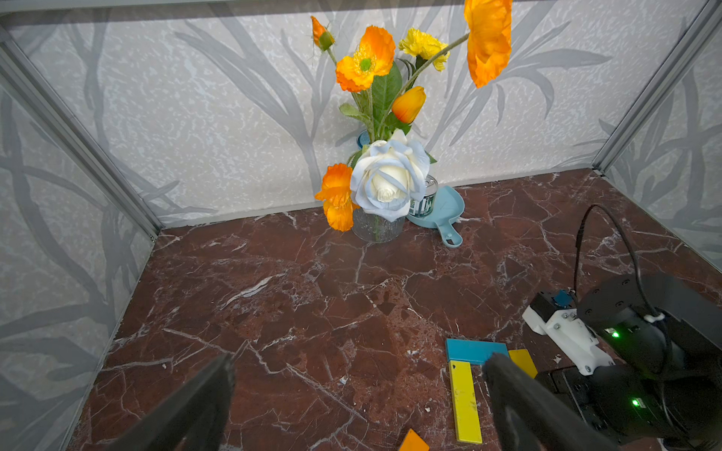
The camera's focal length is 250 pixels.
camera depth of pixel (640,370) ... 21.1cm
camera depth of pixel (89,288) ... 44.8cm
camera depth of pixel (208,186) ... 57.0cm
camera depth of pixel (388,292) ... 46.7cm
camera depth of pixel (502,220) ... 57.8cm
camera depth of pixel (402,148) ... 21.7cm
